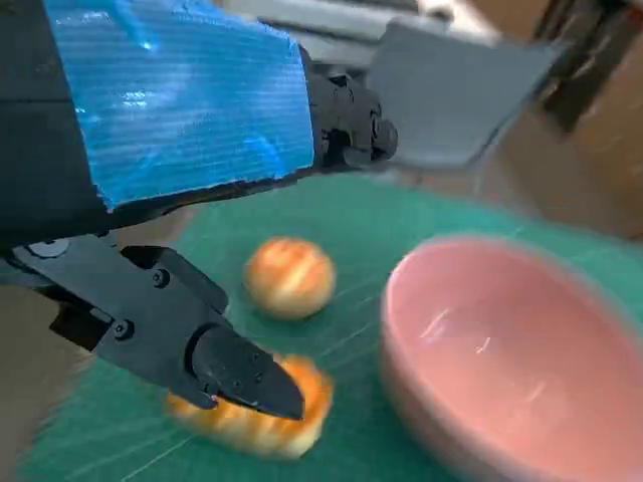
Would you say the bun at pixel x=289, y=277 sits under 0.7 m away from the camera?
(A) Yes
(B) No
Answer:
(A) Yes
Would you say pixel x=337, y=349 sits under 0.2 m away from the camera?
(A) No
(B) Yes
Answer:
(A) No
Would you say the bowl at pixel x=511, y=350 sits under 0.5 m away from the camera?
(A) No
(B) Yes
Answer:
(B) Yes
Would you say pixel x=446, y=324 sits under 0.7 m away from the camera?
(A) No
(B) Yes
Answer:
(B) Yes
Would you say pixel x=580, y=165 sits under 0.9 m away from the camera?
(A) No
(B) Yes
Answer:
(A) No
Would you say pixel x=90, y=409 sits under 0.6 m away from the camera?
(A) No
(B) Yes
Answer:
(B) Yes
